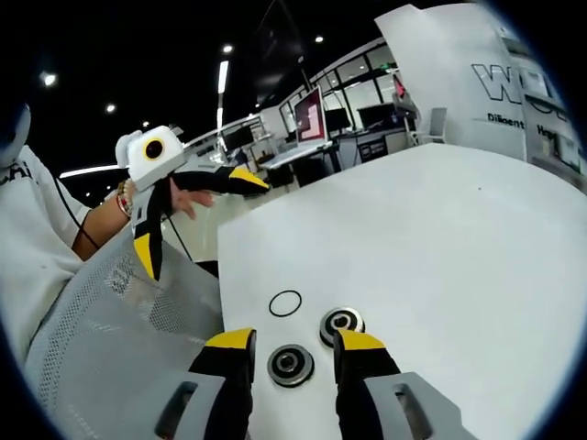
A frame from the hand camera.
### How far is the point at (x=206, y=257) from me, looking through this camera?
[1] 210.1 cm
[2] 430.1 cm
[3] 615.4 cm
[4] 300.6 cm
1

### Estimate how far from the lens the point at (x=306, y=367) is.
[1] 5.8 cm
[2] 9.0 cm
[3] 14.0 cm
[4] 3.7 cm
3

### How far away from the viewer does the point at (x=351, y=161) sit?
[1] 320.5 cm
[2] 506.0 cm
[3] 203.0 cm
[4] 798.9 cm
3

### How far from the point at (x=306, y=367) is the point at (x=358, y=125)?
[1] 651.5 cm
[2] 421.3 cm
2

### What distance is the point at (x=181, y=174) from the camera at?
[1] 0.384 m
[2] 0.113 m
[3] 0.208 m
3

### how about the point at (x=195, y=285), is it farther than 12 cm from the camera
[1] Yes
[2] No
1

